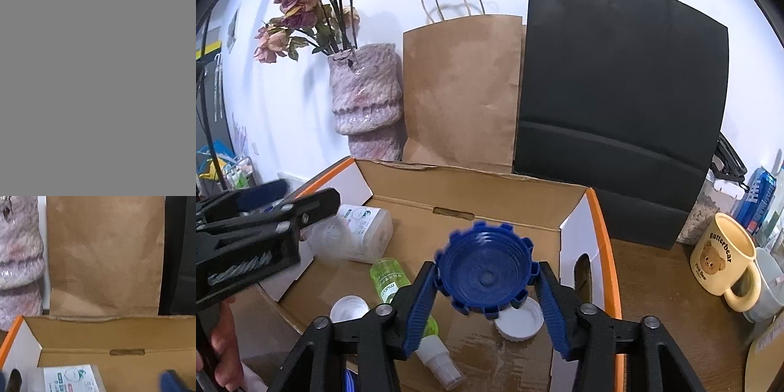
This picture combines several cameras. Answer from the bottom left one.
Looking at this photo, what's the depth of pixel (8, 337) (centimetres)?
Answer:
20.2
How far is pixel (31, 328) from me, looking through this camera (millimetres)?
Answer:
260
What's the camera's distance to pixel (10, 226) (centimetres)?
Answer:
23.9
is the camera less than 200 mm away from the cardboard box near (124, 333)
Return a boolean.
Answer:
false
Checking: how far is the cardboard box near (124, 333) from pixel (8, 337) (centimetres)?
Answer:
16.4
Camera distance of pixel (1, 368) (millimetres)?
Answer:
164
